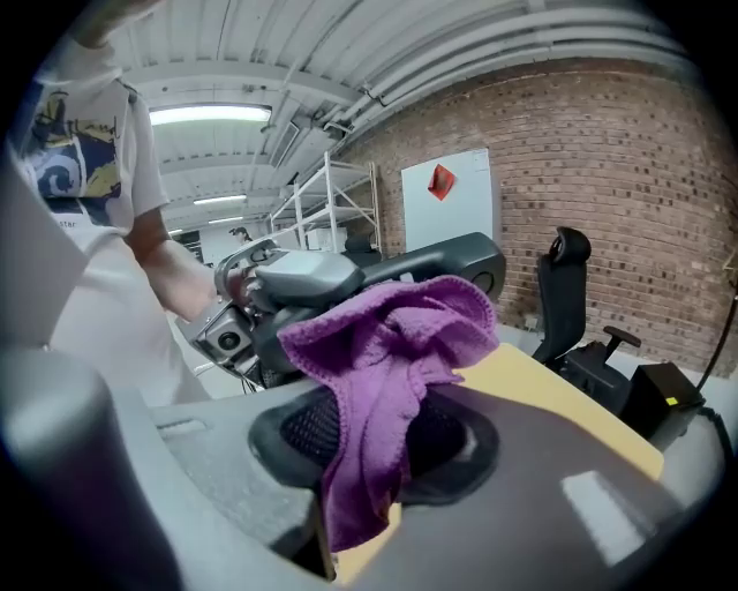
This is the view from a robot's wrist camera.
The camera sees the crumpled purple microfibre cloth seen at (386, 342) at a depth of 9 centimetres.
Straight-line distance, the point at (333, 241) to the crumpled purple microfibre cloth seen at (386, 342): 164 centimetres.
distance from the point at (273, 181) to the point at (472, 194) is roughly 459 centimetres
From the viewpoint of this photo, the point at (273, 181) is 353 centimetres away.
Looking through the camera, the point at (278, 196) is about 424 centimetres away.
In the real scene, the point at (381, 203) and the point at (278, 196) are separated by 397 centimetres, point to point.
